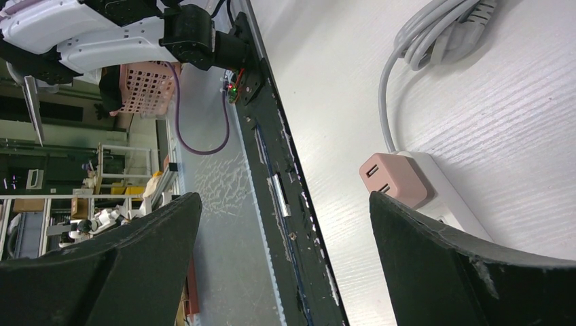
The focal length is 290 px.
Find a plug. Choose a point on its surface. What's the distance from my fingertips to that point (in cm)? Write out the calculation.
Where the fingertips would meet: pixel (283, 197), depth ≈ 15.0 cm
Plug: pixel (392, 176), depth ≈ 21.0 cm
Ahead = object depth − fingertip depth = 21.0 − 15.0 = 6.0 cm
Right of the fingertips ≈ 7.8 cm
Down from the fingertips ≈ -0.8 cm
Total distance = √(ahead² + right² + down²) = √(6.0² + 7.8² + (-0.8)²) = 9.9 cm
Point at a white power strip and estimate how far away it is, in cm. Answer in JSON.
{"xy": [447, 208], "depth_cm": 21.9}
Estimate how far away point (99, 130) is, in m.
4.80
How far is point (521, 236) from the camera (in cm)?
20.7
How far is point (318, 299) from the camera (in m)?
0.37
